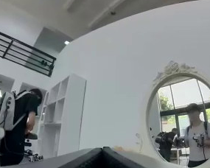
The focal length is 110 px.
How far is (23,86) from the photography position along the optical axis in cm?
273.0

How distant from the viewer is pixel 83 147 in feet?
3.52

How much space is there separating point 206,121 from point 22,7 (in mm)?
5862

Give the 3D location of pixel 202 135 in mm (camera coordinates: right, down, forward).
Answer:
(538, 273, 457)

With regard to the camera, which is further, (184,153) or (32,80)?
(32,80)

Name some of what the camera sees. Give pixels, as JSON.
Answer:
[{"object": "oval mirror", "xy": [189, 124]}]

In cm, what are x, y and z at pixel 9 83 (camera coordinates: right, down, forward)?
(-288.6, -5.8, 275.7)

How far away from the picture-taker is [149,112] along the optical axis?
0.73m

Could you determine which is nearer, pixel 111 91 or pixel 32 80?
pixel 111 91

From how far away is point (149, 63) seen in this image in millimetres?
880

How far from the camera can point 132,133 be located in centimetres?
74.8

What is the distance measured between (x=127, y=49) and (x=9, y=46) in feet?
12.01

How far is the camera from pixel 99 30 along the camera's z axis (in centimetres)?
188.0

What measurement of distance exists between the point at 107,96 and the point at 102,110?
0.15m

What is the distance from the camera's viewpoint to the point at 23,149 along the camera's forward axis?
2.867 ft

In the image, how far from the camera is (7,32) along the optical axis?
2965 mm

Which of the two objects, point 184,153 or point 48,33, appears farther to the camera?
point 48,33

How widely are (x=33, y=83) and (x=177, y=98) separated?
11.018ft
